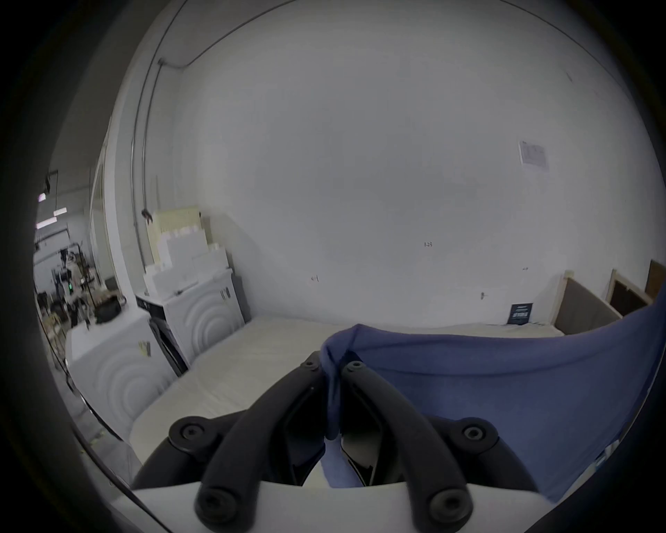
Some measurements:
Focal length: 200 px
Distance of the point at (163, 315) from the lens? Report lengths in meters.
about 0.758 m
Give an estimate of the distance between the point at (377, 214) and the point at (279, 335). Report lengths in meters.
about 0.844 m
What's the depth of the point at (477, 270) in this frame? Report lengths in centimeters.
about 85.3 cm
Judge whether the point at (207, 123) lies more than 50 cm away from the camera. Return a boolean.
true
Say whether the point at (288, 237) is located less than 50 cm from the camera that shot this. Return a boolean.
false
